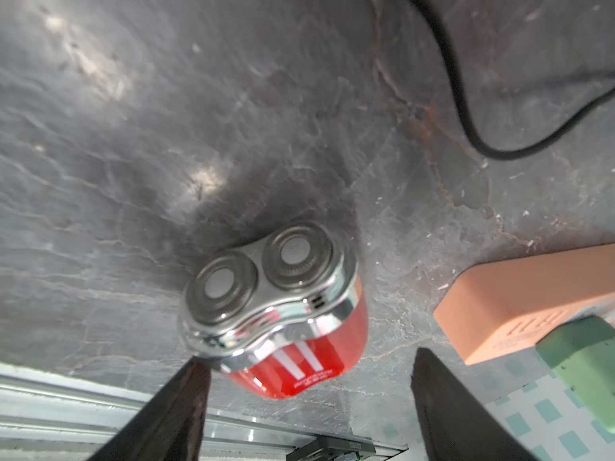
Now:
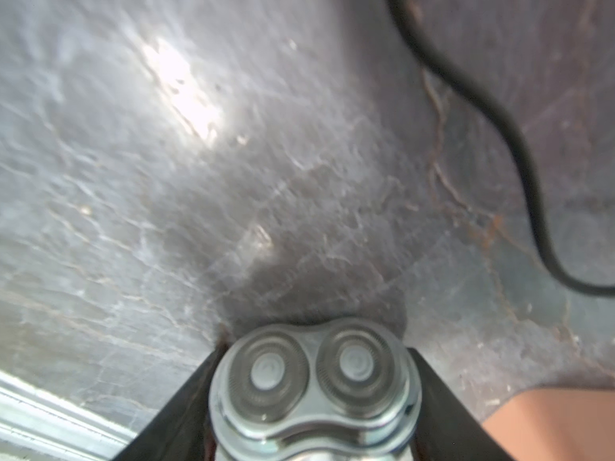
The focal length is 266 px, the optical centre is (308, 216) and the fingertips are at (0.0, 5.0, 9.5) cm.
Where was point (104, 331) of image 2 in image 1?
[82, 285]
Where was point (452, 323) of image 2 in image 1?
[405, 218]
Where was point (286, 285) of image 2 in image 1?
[260, 204]
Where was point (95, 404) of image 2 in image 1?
[85, 370]
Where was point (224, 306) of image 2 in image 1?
[204, 235]
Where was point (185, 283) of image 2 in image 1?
[161, 216]
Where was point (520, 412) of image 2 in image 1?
[464, 287]
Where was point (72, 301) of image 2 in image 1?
[40, 258]
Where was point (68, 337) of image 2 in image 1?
[42, 299]
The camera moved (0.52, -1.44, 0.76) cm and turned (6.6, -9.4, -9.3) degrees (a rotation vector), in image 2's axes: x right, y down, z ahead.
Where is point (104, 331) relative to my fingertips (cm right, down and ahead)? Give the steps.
Match in image 1: (82, 285)
Lens distortion: small
Corrected for the turn = (82, 285) rotated by (-6.6, 9.4, 9.3) degrees = (134, 277)
Shift in y = 277 - 331 = -54 px
Pixels from centre = 277 - 216 = 61 px
Depth = (focal length * move down - pixels from centre * move ahead) / shift = (266 * (-1.44) - 61 * 0.76) / (-54) = (-383.04 - 46.36) / (-54) = -429.4 / (-54) = 8.0 cm
Right of the camera ≈ -6.1 cm
Down from the camera ≈ 3.2 cm
Offset = (right, down, depth) - fingertips = (-6.1, 3.2, 8.0) - (0.0, 5.0, 9.5) = (-6.1, -1.8, -1.5) cm
Would closing now pinch that exact spot? no
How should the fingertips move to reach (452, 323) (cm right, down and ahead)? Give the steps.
Match in image 1: (405, 218)
Lens distortion: small, but non-square pixels can throw off triangulation
Depth by eye ≈ 9.3 cm
Right of the camera ≈ 5.1 cm
Down from the camera ≈ 3.5 cm
Offset = (right, down, depth) - fingertips = (5.1, 3.5, 9.3) - (0.0, 5.0, 9.5) = (5.1, -1.5, -0.2) cm
Would closing now pinch that exact spot? no
